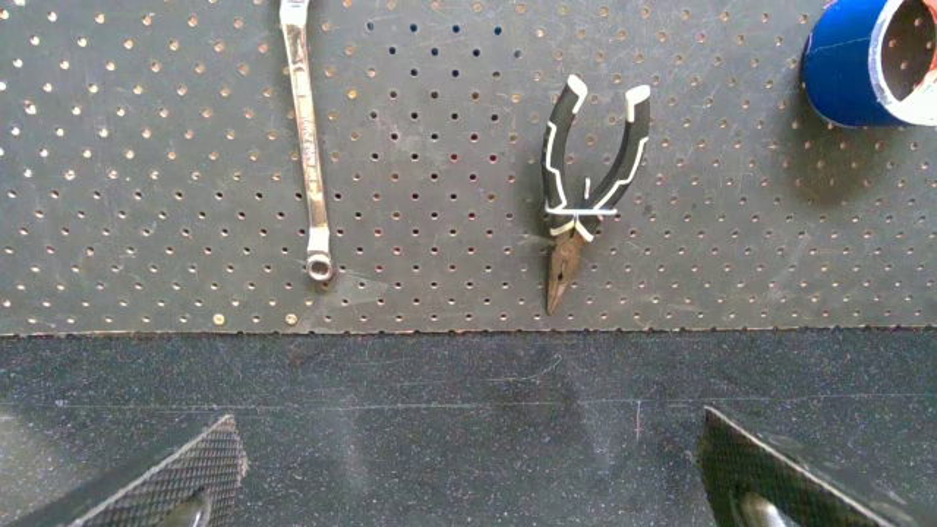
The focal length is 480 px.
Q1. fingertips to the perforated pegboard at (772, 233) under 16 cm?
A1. No.

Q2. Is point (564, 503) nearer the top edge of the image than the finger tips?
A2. No.

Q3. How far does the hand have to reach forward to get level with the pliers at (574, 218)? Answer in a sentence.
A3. The remaining forward travel before the fingers are even with the pliers at (574, 218) is 21.7 cm.

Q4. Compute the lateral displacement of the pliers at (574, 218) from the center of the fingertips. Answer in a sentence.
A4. The side-to-side move that centers the gripper on the pliers at (574, 218) is 6.0 cm to the right.

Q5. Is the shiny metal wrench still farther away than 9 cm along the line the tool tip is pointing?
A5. Yes.

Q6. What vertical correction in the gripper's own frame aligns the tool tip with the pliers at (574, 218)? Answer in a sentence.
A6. The gripper's vertical error to the pliers at (574, 218), expressed in its own frame, is 3.5 cm down.

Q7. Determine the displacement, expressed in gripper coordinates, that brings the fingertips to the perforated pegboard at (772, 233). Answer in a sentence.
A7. The fingertips will meet the perforated pegboard at (772, 233) after a gripper-frame move of 21.3 cm to the right, 5.9 cm down and 26.2 cm forward.

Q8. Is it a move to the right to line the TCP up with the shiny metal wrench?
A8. No.

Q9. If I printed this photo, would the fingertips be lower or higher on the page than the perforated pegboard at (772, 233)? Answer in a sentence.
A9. The fingertips are lower in the photo.

